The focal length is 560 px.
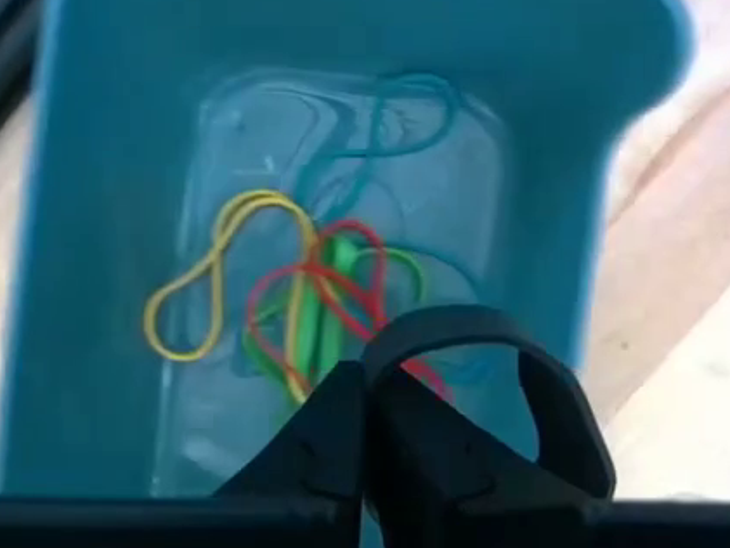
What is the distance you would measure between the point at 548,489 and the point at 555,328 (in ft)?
0.353

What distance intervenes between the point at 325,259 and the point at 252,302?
30 millimetres

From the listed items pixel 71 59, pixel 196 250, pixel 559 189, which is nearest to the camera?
pixel 71 59

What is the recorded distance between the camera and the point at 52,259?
0.134 meters

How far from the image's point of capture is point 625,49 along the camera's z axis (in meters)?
0.139

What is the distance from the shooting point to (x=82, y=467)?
0.154 m

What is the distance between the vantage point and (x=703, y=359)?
20.4 cm

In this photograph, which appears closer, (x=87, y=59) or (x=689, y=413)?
(x=87, y=59)

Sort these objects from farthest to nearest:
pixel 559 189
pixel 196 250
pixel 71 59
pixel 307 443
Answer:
pixel 196 250 → pixel 559 189 → pixel 71 59 → pixel 307 443

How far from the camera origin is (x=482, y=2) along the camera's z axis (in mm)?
152

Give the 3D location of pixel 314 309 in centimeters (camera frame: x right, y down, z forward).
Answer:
(-1.8, 1.2, 19.4)

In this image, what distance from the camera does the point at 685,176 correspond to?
20.4 cm

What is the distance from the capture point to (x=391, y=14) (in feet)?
0.540

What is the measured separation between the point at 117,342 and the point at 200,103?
0.282 feet

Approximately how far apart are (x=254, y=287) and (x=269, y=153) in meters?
0.047

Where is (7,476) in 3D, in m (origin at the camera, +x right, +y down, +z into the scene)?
(-0.086, 0.049, 0.126)

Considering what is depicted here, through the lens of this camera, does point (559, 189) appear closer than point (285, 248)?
Yes

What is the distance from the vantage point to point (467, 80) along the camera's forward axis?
19.3cm

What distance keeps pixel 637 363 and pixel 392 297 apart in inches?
3.50

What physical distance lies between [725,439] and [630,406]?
3.5 cm

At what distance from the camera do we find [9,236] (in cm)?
19.6

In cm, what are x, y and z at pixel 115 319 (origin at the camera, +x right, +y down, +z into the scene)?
(-7.7, 1.4, 16.6)

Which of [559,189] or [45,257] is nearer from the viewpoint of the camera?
[45,257]
